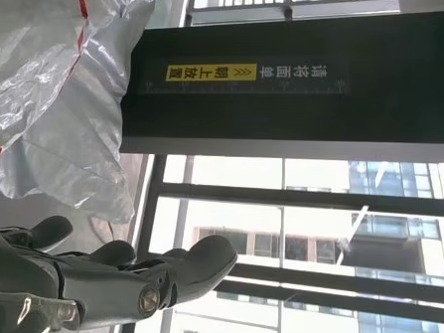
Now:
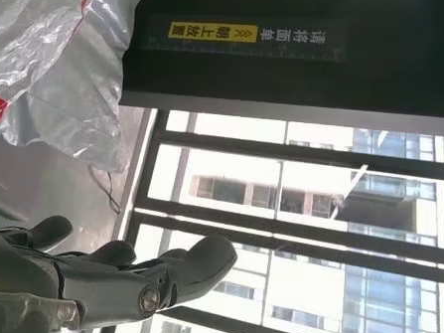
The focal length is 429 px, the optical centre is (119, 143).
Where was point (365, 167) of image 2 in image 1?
[365, 208]
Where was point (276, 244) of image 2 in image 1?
[285, 294]
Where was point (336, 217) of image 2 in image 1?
[342, 262]
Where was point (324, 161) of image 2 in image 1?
[324, 205]
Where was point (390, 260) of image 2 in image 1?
[403, 305]
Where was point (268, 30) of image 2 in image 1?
[267, 67]
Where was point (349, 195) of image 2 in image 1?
[352, 238]
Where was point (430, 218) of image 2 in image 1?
[438, 257]
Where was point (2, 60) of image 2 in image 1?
out of view
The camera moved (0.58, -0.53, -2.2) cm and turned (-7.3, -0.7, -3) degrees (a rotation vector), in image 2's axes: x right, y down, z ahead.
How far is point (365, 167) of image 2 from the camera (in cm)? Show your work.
Match in image 1: (365, 208)
Lens distortion: small
Without the rotation = (365, 208) rotated by (7.3, 0.7, 3) degrees = (366, 166)
Parallax in x = 366 - 365 = 1 px, too small to triangulate
Depth by eye ≈ 289.9 cm
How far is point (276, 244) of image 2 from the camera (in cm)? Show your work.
Match in image 1: (285, 294)
Lens distortion: small
Without the rotation = (285, 294) rotated by (7.3, 0.7, 3) degrees = (278, 244)
Parallax in x = 278 - 276 = 2 px, too small to triangulate
Depth by eye ≈ 289.8 cm
